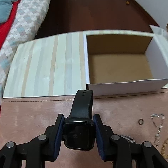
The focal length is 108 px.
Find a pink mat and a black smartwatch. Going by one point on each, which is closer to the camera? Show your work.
Pink mat: pixel (35, 120), depth ≈ 23.4 cm
Black smartwatch: pixel (78, 134), depth ≈ 10.0 cm
Comparison: 10.0 < 23.4
Closer to the camera: black smartwatch
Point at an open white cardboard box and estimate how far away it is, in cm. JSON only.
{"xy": [123, 86], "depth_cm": 18.3}
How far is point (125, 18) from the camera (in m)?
0.963
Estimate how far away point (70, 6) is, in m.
1.177
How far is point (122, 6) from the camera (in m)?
1.077
